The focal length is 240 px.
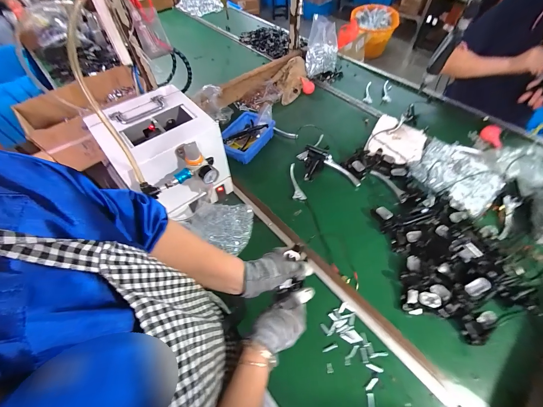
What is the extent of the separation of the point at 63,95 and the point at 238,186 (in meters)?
0.692

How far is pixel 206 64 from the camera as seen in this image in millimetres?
1249

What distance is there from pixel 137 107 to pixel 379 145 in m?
0.724

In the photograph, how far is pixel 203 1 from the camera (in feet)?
5.149

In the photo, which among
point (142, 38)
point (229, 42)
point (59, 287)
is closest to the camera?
point (59, 287)

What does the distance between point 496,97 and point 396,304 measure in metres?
1.057

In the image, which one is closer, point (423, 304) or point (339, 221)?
point (423, 304)

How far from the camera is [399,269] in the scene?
617mm

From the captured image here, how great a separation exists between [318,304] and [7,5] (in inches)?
97.54

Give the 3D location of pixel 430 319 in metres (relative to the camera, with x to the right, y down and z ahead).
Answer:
(0.369, 0.268, 0.556)

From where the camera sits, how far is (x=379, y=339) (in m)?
0.531

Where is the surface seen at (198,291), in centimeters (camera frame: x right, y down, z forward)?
(-9.8, 11.8, 32.2)

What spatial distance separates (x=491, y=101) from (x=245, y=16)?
1.406m

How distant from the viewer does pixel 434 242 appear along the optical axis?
2.028 feet

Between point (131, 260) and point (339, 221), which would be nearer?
point (131, 260)

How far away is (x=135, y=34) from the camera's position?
69.2 cm

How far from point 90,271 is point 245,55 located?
139.6 centimetres

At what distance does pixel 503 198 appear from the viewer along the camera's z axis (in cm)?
69.6

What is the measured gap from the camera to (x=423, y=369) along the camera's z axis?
50.0 centimetres

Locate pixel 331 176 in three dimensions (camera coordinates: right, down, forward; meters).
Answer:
(0.194, -0.086, 0.773)

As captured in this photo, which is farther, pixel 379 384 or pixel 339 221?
pixel 339 221

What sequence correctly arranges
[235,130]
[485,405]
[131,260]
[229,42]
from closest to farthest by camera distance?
[131,260] → [485,405] → [235,130] → [229,42]

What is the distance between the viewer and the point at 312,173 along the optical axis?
76.8cm
